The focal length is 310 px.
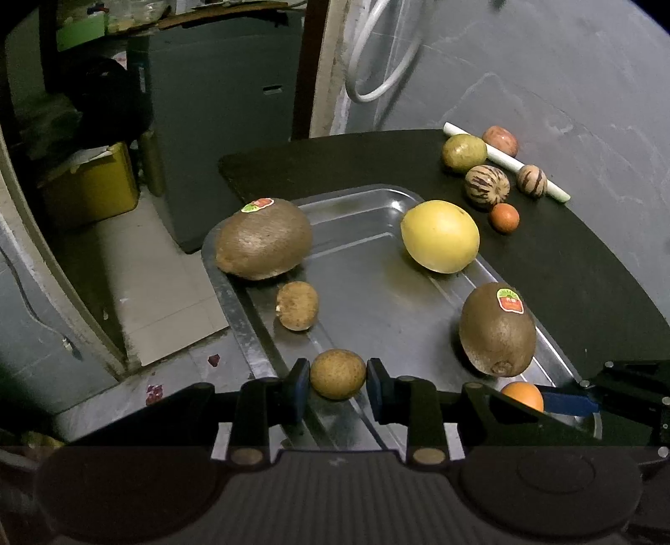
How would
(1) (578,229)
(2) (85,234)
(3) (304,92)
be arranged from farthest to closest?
(2) (85,234)
(3) (304,92)
(1) (578,229)

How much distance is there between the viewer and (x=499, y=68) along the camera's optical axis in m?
0.402

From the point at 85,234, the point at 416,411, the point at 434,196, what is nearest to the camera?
the point at 416,411

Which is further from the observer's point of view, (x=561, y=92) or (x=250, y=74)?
(x=250, y=74)

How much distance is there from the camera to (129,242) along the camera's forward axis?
1.144m

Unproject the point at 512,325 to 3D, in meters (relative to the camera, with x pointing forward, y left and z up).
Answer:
(0.165, -0.103, -0.020)

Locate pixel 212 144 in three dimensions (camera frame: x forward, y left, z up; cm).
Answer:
(87.9, 41.9, 48.5)

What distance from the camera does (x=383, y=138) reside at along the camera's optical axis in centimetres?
40.6

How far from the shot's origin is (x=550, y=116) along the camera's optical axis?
375 millimetres

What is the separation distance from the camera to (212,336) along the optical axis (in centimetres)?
97.4

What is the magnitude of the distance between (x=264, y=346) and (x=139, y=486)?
0.429 ft

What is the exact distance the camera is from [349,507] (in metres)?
0.044

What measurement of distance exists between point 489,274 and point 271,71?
0.967m

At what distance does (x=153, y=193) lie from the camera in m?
1.137

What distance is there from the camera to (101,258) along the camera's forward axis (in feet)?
3.484

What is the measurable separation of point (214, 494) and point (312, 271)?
19.1cm

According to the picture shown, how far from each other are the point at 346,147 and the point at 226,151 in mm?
755

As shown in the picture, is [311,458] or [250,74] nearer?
[311,458]

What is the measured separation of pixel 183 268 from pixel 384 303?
1112 mm

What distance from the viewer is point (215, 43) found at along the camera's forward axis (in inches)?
24.27

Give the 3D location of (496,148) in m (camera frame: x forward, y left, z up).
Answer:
(0.437, -0.265, 0.242)

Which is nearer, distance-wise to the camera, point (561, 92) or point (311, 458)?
point (311, 458)

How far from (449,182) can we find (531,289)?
173mm
